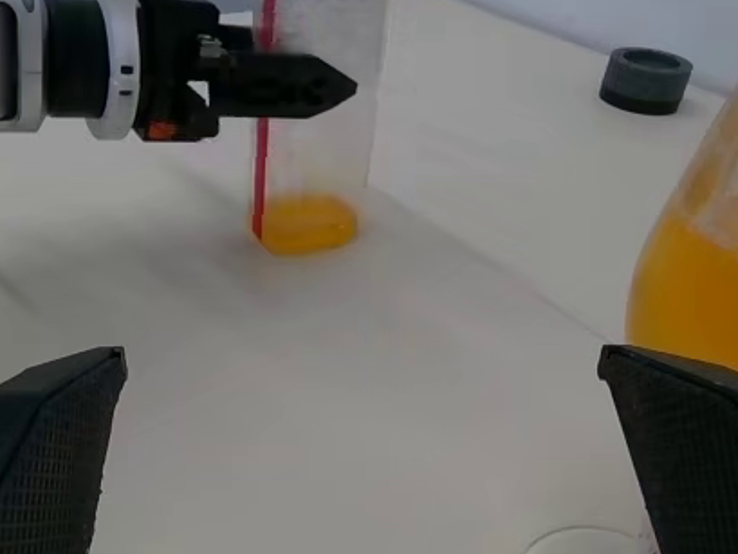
> As seen in the photo, which lies farther from the camera: pixel x=100, y=230 or pixel x=457, y=443?
Pixel x=100, y=230.
> Okay, pixel x=24, y=129 versus pixel x=145, y=240: which one's closer to the camera?
Pixel x=24, y=129.
> distance from camera to pixel x=201, y=296, in m?
~0.340 metres.
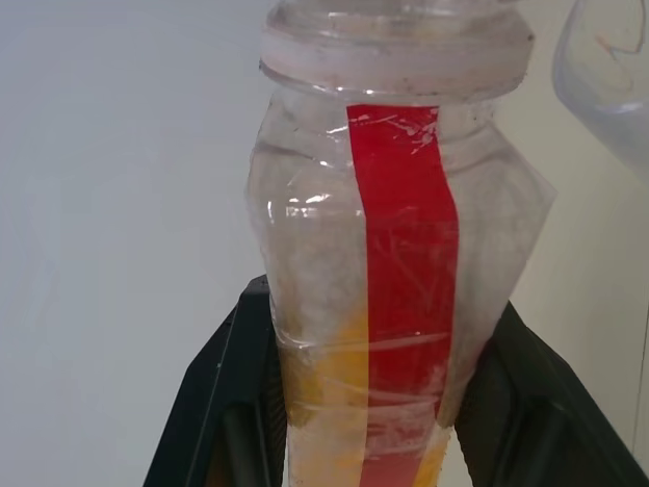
> distance from camera to pixel x=398, y=361, in m?
~0.062 metres.
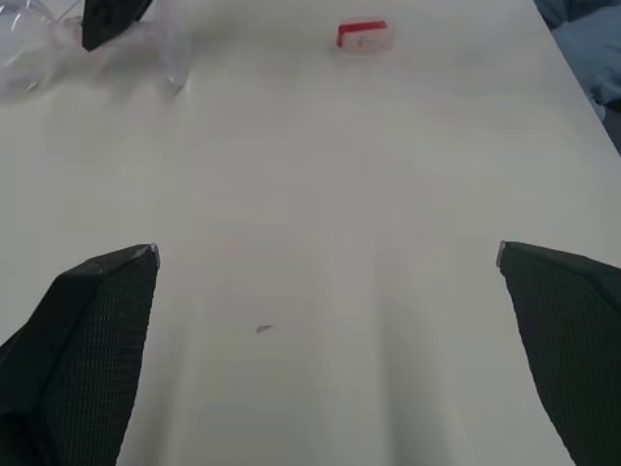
> distance from camera to pixel x=408, y=233, in m?
~0.226 metres.
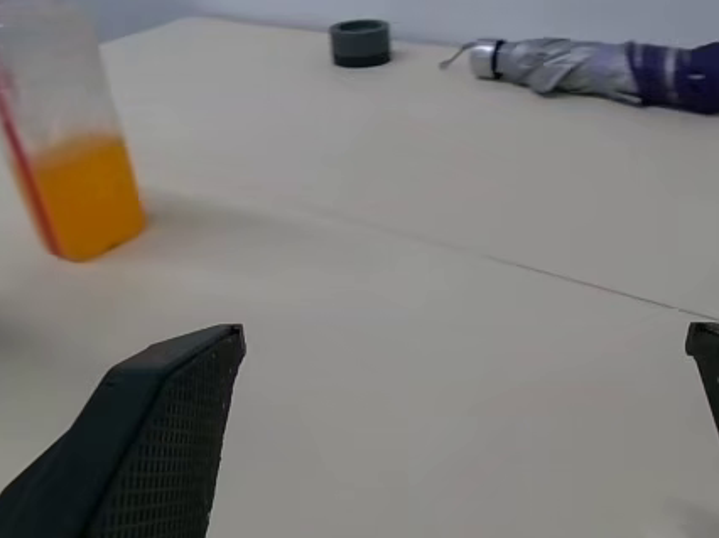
> distance from camera to pixel x=29, y=240, in m?
~0.434 metres.
